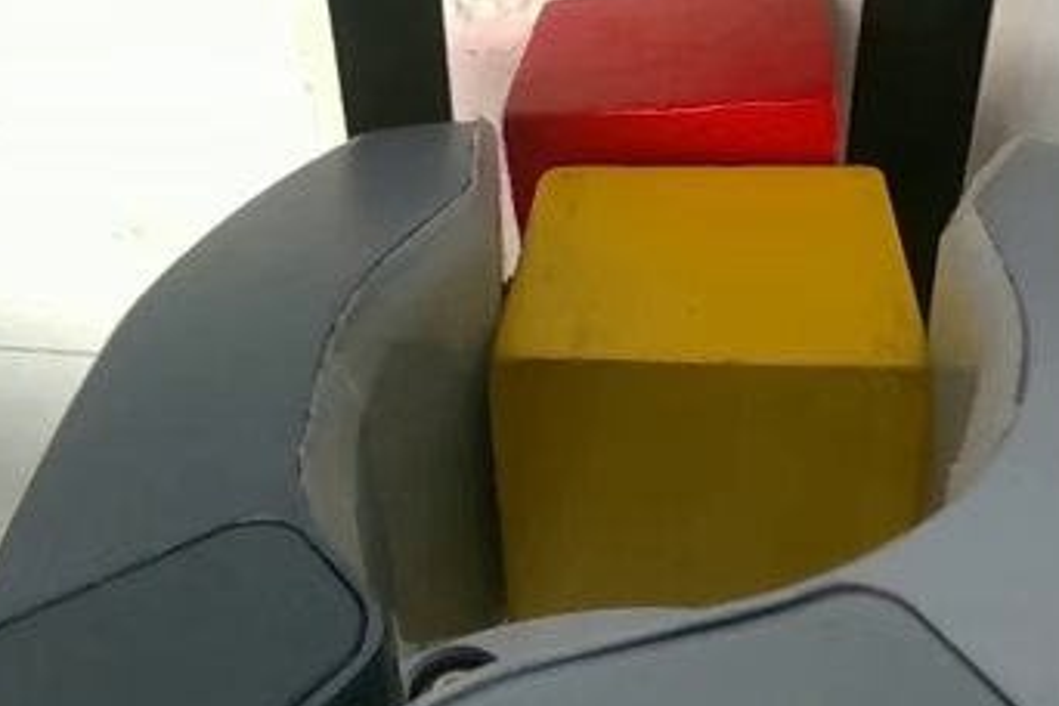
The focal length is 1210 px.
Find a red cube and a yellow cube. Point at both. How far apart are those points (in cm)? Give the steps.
Red cube: at (670, 75), depth ≈ 14.8 cm
Yellow cube: at (710, 351), depth ≈ 11.0 cm
Offset in the image plane ≈ 3.0 cm
Depth offset = 14.8 - 11.0 = 3.8 cm
Straight-line distance = √(offset in the image plane² + depth offset²) = √(3.0² + 3.8²) = 4.8 cm
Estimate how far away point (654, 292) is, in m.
0.118
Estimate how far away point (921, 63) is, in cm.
17.7
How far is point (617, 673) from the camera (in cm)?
6.0
